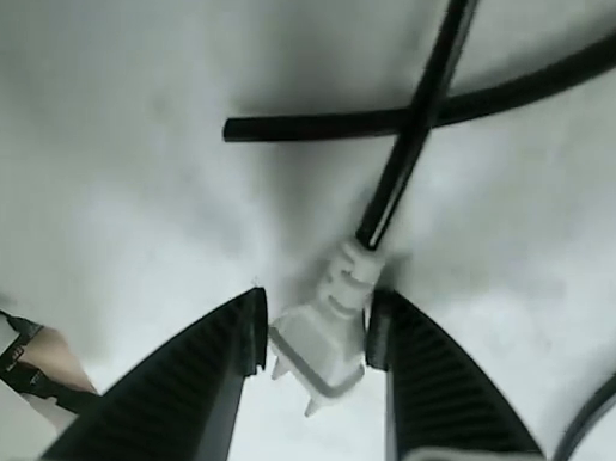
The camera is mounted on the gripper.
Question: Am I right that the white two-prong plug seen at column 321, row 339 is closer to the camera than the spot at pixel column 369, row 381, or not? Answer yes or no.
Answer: yes

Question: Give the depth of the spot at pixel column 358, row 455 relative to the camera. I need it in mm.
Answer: 170 mm

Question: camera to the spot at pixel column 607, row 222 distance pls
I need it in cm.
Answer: 10.3 cm

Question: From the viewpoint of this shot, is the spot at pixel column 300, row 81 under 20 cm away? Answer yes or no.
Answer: yes

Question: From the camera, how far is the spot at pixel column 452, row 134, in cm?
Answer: 10.1 cm

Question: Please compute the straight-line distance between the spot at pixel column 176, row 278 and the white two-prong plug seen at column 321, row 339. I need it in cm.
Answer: 4.5 cm

